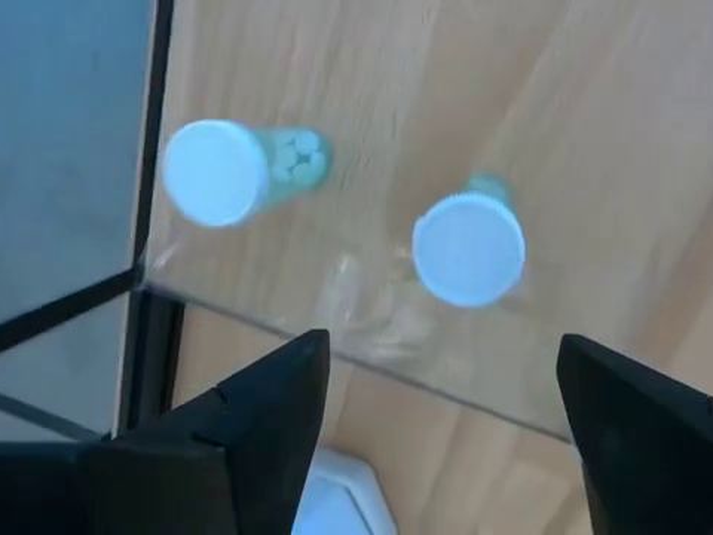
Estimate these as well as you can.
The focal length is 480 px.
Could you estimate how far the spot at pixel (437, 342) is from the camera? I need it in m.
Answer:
0.186 meters.
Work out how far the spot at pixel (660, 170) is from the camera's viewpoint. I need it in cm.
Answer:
14.6 centimeters.
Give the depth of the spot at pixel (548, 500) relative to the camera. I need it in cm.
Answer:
24.6 centimeters.
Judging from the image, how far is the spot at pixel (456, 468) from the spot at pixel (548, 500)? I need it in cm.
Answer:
5.1 centimeters.
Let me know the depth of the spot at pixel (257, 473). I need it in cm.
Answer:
6.8 centimeters.
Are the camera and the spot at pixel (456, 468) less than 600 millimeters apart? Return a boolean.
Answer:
True
